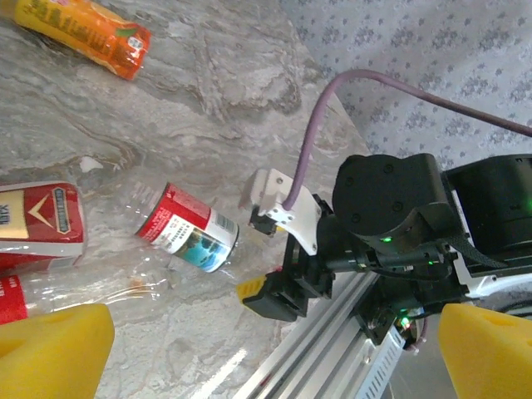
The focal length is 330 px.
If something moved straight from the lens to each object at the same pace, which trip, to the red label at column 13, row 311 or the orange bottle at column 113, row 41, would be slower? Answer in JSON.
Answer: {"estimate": "the orange bottle"}
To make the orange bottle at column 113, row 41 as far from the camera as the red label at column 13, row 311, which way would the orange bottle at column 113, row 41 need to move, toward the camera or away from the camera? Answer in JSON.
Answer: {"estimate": "toward the camera"}
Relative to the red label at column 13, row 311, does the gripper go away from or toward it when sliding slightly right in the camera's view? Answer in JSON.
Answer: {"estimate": "away from"}
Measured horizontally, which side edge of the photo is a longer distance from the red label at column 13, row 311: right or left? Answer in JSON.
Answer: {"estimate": "right"}
